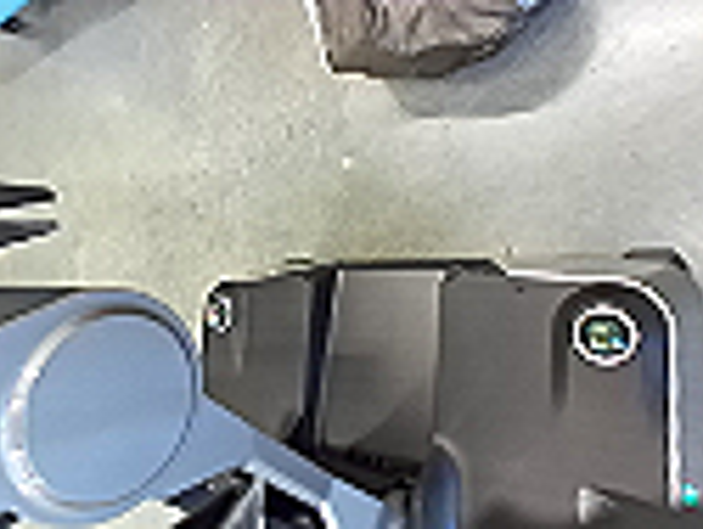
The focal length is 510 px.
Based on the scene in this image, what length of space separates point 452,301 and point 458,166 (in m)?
0.347

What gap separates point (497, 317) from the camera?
1.747ft

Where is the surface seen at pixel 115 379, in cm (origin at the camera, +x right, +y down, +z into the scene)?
(-13.8, 6.7, 29.7)

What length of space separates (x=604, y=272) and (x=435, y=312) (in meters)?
0.203

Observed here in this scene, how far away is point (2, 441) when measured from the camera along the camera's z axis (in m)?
0.256

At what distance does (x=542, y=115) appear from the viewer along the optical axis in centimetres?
76.4

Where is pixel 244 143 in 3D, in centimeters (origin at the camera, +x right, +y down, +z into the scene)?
(-23.8, -27.0, 113.5)

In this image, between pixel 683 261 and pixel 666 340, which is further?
pixel 683 261

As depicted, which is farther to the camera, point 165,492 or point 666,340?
point 666,340

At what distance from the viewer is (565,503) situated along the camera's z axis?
0.476 metres

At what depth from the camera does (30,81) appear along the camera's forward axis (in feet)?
5.710

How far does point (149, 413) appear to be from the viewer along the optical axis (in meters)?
0.312

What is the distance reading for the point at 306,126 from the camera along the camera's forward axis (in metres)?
1.027

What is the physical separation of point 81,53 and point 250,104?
78.5 centimetres

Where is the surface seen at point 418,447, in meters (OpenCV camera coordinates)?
(0.080, 0.218, 0.605)

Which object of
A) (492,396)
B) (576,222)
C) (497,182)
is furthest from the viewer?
(497,182)

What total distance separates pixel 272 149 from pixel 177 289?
461mm

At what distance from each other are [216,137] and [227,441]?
0.948m

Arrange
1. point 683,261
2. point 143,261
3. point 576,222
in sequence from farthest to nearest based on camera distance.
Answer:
point 143,261 > point 576,222 > point 683,261

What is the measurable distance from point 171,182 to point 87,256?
1.512ft

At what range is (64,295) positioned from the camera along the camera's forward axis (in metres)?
0.288

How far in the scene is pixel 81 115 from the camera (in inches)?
60.93

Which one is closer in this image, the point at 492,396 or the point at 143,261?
the point at 492,396
